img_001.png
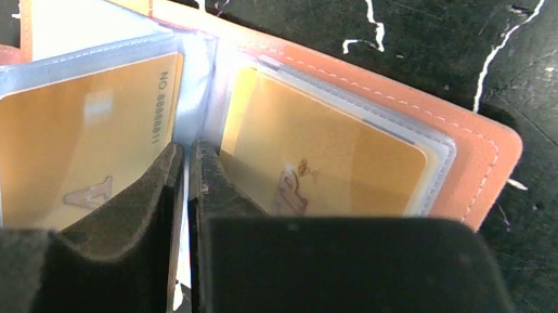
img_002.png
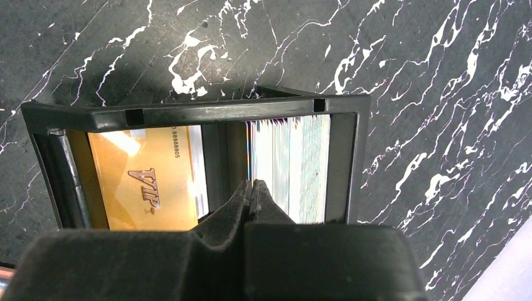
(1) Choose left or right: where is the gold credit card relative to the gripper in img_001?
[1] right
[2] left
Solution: 2
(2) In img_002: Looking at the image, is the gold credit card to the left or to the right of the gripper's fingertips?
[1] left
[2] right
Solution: 1
